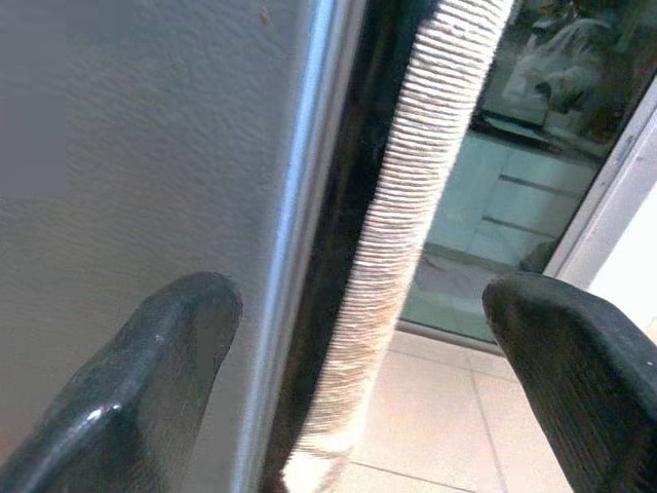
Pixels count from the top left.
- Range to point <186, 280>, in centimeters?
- about 9.7cm
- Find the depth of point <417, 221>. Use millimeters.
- about 105mm
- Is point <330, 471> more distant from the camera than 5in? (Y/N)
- Y
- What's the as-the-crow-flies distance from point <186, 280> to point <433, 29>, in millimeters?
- about 75mm
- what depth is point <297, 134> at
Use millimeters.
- about 102mm
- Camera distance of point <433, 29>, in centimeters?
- about 8.3cm
